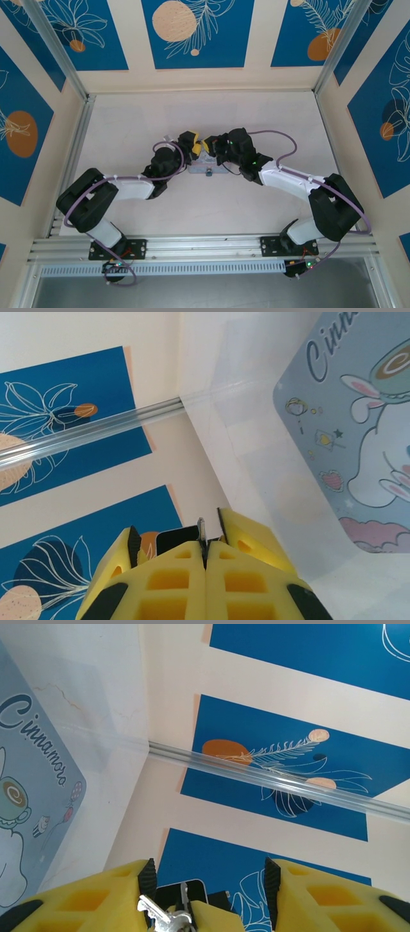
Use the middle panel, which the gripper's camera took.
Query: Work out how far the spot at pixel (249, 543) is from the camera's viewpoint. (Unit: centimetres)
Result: 10.2 cm.
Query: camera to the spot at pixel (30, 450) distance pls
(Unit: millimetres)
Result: 707 mm.
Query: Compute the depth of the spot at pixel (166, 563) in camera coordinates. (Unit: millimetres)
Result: 75 mm.
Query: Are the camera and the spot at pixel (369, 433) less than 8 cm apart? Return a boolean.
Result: False
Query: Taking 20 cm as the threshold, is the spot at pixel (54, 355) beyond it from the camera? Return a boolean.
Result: True
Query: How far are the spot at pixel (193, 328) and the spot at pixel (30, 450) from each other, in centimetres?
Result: 56.9 cm.
